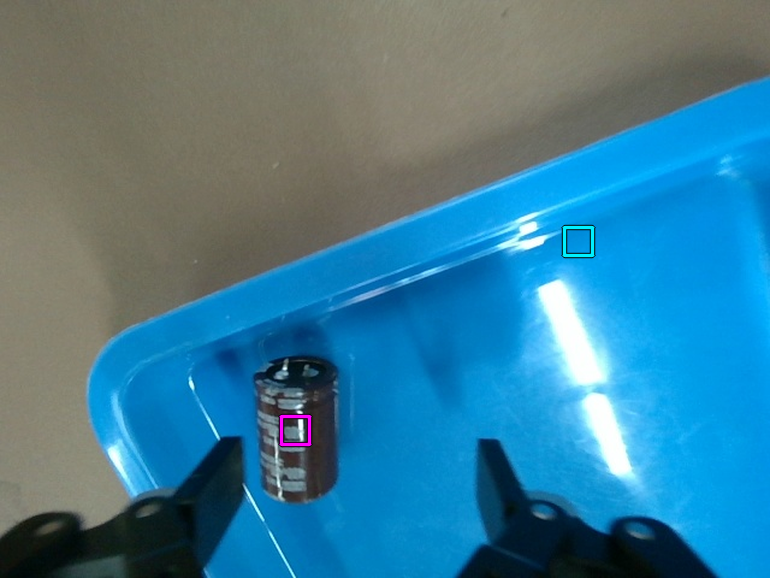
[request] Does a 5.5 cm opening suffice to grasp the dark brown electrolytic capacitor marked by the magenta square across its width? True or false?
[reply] true
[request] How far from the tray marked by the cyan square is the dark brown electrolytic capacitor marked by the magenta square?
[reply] around 11.0 cm
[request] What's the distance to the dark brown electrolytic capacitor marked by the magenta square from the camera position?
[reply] around 14.6 cm
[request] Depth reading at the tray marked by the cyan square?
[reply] around 15.4 cm
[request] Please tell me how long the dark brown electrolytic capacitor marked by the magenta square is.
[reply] around 4.8 cm
